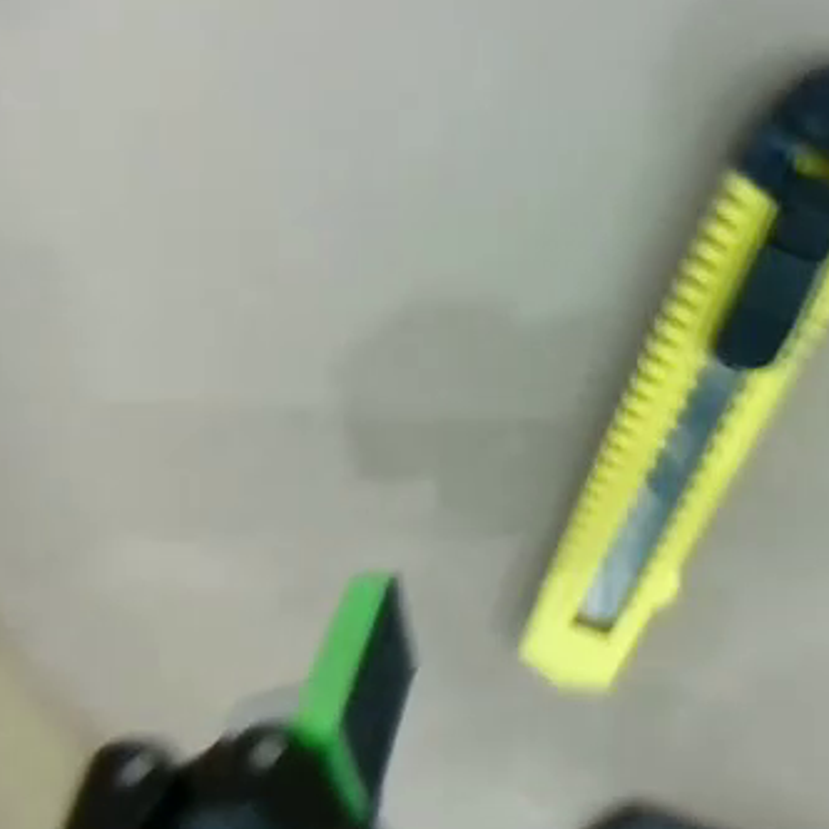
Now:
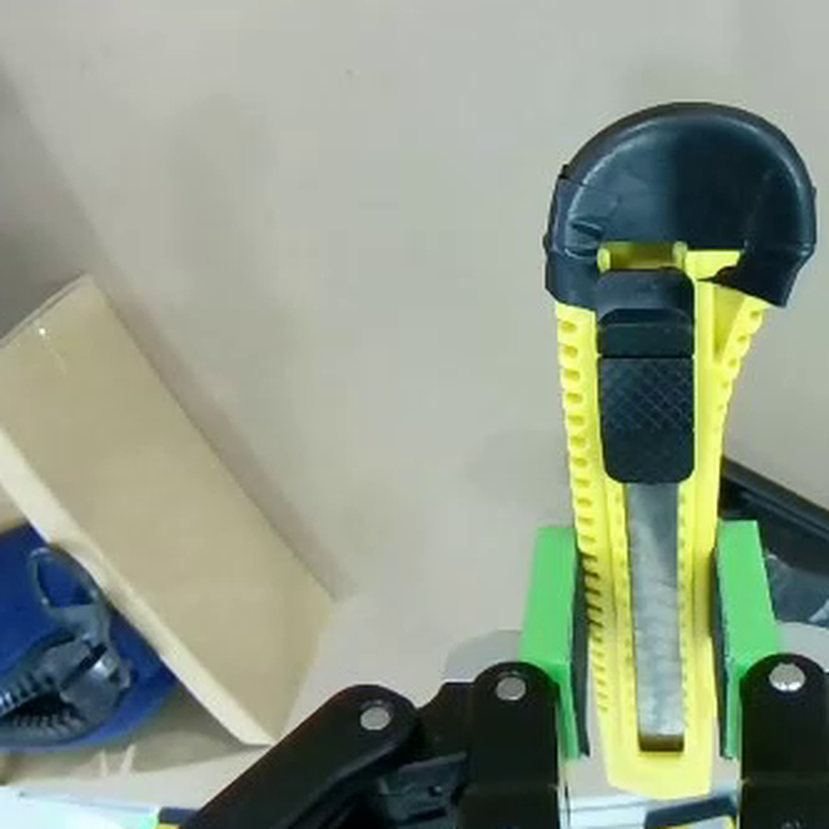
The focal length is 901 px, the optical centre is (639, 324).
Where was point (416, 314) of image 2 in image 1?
hidden
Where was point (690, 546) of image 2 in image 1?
moved
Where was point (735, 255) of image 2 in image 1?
moved
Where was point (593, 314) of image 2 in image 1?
moved
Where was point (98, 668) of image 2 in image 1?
out of view
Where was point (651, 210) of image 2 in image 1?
moved
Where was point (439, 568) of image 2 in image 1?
out of view
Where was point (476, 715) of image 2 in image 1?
on the gripper
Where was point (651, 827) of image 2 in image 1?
out of view
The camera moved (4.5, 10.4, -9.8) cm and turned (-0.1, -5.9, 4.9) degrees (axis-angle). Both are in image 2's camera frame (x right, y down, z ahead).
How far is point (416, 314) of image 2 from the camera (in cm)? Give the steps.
In image 1: hidden, so can't triangulate
Depth by eye ≈ 31.1 cm
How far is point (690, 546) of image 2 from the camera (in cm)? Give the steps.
In image 1: it moved, so can't triangulate
Depth by eye ≈ 13.4 cm
